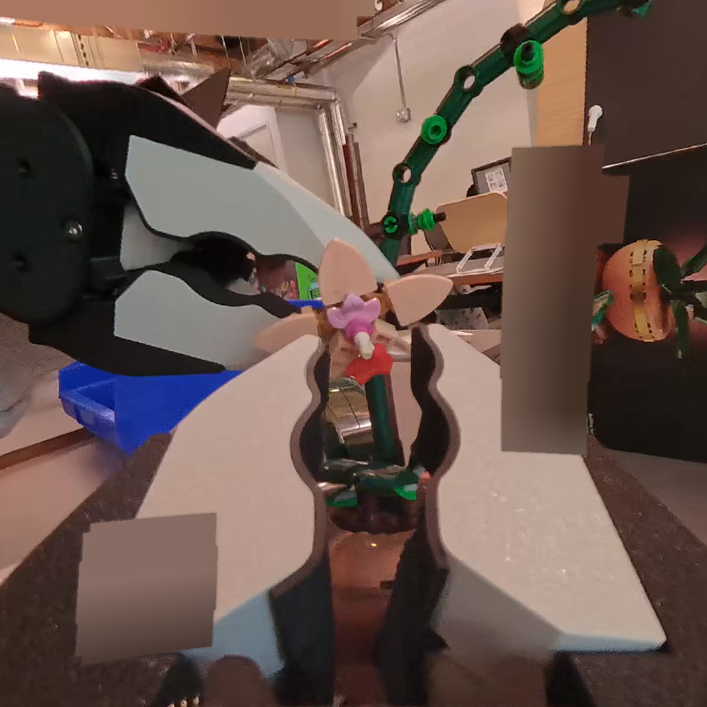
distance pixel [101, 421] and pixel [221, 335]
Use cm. Somewhere around 39.1 centimeters.
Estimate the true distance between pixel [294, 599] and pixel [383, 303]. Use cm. 10.3 centimeters or so.
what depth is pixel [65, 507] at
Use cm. Depth: 45.0 centimeters.
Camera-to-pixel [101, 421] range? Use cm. 51.6 centimeters.
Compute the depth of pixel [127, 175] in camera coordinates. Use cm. Roughly 17.7 centimeters from the viewpoint.
